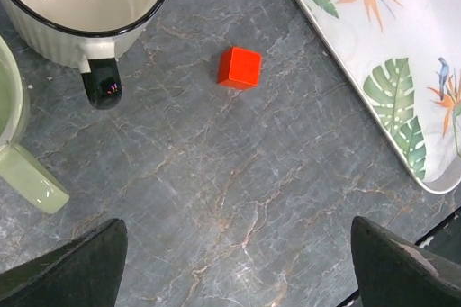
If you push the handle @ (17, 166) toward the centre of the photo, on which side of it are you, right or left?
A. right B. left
B
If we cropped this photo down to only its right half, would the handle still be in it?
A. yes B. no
B
